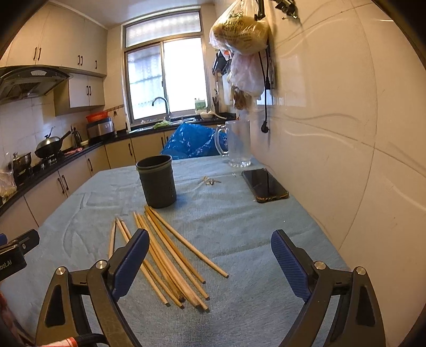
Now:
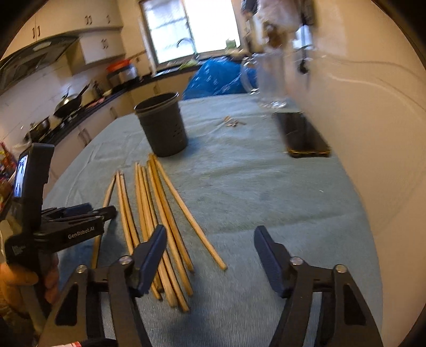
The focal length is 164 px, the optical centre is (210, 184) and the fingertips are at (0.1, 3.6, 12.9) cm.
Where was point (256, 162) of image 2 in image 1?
[233, 209]
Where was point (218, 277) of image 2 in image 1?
[224, 283]
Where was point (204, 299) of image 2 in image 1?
[217, 299]
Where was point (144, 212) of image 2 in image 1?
[155, 250]
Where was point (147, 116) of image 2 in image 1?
[147, 173]
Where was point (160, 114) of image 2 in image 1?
[158, 173]
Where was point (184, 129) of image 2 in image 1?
[174, 187]
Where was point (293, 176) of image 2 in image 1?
[262, 215]
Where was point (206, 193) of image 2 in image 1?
[200, 232]
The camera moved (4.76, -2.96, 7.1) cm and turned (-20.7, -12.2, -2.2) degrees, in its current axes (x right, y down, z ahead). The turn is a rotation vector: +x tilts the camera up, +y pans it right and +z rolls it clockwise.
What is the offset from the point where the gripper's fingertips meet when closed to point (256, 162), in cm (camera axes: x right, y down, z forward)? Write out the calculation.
In image 1: (233, 209)
Lens distortion: small
Corrected for the turn = (233, 209) rotated by (20.7, 12.2, 2.2) degrees = (271, 150)
Shift in x = 271 - 256 = 15 px
Pixels from centre = 271 - 210 = 61 px
Depth = (focal length * move right - pixels from centre * move ahead) / shift = (164 * 4.76 - 61 * 7.1) / 15 = (780.64 - 433.1) / 15 = 347.54 / 15 = 23.2 cm
Right of the camera ≈ 6.8 cm
Down from the camera ≈ -3.2 cm
Offset = (right, down, depth) - fingertips = (6.8, -3.2, 23.2) - (0.1, 3.6, 12.9) = (6.7, -6.8, 10.3) cm
Is that point where the fingertips would close? no
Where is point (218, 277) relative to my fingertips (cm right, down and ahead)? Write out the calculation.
In image 1: (224, 283)
Lens distortion: too large to triangulate
Depth ≈ 13.3 cm
Right of the camera ≈ 0.8 cm
Down from the camera ≈ 8.5 cm
Offset = (right, down, depth) - fingertips = (0.8, 8.5, 13.3) - (0.1, 3.6, 12.9) = (0.7, 4.9, 0.4) cm
Is that point where the fingertips would close? no
